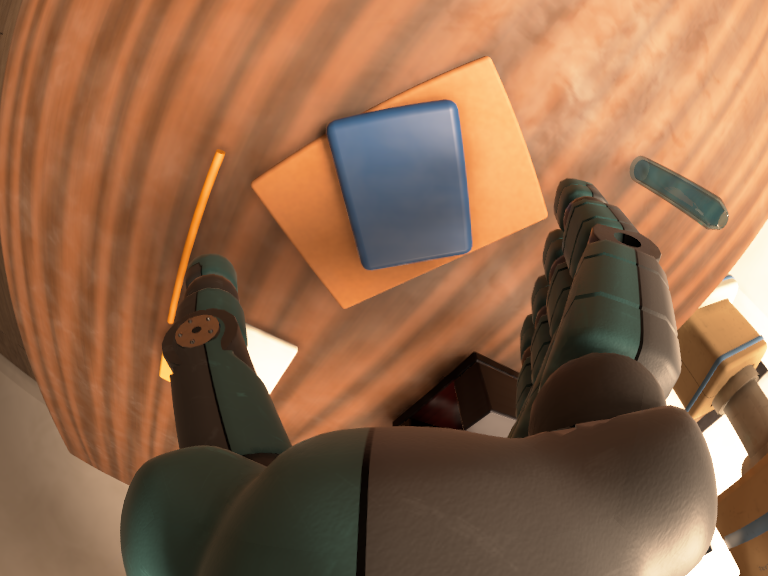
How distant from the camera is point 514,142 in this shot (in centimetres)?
22.1

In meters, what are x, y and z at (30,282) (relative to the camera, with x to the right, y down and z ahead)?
(-0.486, -0.008, 0.286)

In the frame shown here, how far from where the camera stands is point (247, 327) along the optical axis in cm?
31.8

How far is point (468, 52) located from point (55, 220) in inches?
16.92

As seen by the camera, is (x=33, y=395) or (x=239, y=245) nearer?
(x=239, y=245)

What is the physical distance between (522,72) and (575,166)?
0.294 ft

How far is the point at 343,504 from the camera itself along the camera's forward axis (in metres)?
0.025

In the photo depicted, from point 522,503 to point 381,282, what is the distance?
0.873 feet

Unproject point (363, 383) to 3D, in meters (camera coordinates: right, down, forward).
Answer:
(-0.024, 0.110, 0.380)

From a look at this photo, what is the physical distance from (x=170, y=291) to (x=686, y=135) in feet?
1.756

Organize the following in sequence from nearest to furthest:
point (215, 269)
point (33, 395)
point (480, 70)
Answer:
1. point (215, 269)
2. point (480, 70)
3. point (33, 395)

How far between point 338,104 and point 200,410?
209mm

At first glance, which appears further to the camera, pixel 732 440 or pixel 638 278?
pixel 732 440

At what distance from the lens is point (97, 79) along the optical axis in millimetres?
174

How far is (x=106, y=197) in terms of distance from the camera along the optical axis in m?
0.237

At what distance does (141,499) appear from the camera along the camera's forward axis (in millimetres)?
37

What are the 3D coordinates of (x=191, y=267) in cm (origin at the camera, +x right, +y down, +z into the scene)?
(-10.1, -1.1, 15.8)

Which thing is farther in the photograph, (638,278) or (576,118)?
(576,118)

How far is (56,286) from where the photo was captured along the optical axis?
0.291 metres

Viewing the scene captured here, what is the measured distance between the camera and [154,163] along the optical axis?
225 millimetres

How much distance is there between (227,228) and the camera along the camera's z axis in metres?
0.265

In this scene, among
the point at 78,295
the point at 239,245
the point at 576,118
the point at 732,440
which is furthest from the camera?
the point at 732,440

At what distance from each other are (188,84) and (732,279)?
3.314 feet
